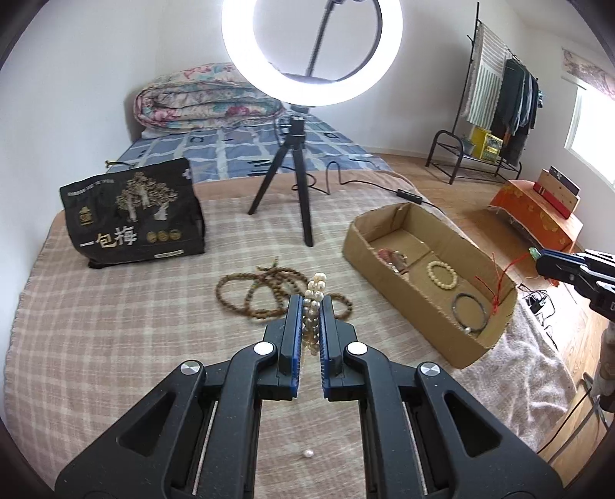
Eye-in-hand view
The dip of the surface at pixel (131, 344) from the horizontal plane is 0°.
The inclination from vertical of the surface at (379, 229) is 11°.
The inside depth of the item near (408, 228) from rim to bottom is 57 mm.
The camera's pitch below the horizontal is 41°.
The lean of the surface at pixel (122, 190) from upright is 3°.
